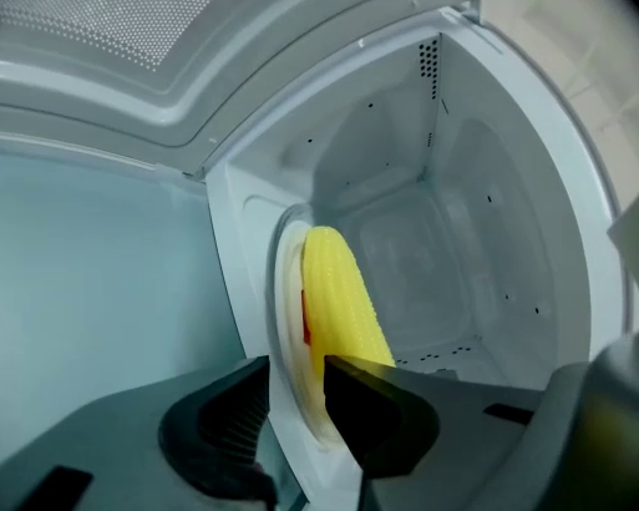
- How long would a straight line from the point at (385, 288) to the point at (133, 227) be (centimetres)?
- The distance is about 31.6 centimetres.
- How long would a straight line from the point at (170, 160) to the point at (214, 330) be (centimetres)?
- The distance is about 13.3 centimetres.
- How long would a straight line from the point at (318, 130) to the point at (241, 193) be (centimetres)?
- The distance is about 8.0 centimetres.
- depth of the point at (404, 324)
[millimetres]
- Its depth is about 283 millimetres.
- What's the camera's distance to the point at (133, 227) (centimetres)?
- Close to 9.0 centimetres.
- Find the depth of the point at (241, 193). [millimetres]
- Somewhere near 135 millimetres.
